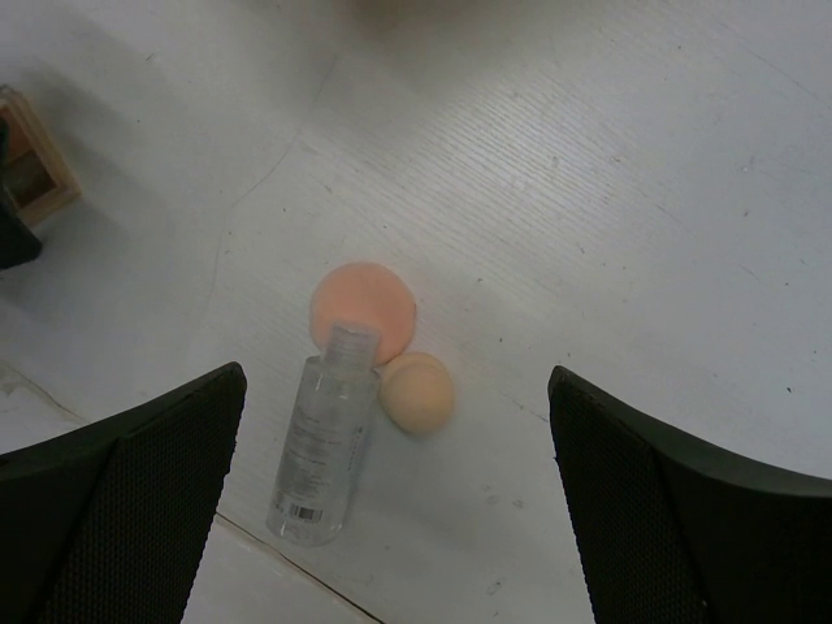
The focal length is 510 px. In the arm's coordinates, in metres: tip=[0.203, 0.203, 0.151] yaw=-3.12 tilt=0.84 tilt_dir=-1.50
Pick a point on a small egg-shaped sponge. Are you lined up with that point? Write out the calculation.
Small egg-shaped sponge: pixel (416, 394)
Spot straight below the gripper: (419, 338)
Gap right in the image ≈ 0.002 m
Gap up in the image ≈ -0.023 m
Image right, in the arm's axes = (cos(yaw), sin(yaw)) = (cos(-3.12), sin(-3.12)) = (-1.000, -0.022)
Image up, in the arm's axes = (-sin(yaw), cos(yaw)) = (0.022, -1.000)
Move = gap right · image right + gap up · image up = 0.002 · (-1.000, -0.022) + (-0.023) · (0.022, -1.000) = (-0.003, 0.023) m
New position = tip + move = (0.203, 0.203) + (-0.003, 0.023) = (0.200, 0.226) m
Length of the move = √((-0.003)² + 0.023²) = 0.023 m
Lined up (within 0.02 m)? 0.023 ≥ 0.02, so no
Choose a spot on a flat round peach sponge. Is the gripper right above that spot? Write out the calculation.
Flat round peach sponge: pixel (364, 310)
Spot straight below the gripper: (419, 338)
Gap right in the image ≈ -0.030 m
Gap up in the image ≈ 0.017 m
Image right, in the arm's axes = (cos(yaw), sin(yaw)) = (cos(-3.12), sin(-3.12)) = (-1.000, -0.022)
Image up, in the arm's axes = (-sin(yaw), cos(yaw)) = (0.022, -1.000)
Move = gap right · image right + gap up · image up = -0.030 · (-1.000, -0.022) + 0.017 · (0.022, -1.000) = (0.030, -0.016) m
New position = tip + move = (0.203, 0.203) + (0.030, -0.016) = (0.233, 0.187) m
Length of the move = √(0.030² + (-0.016)²) = 0.034 m
Lined up (within 0.02 m)? 0.034 ≥ 0.02, so no
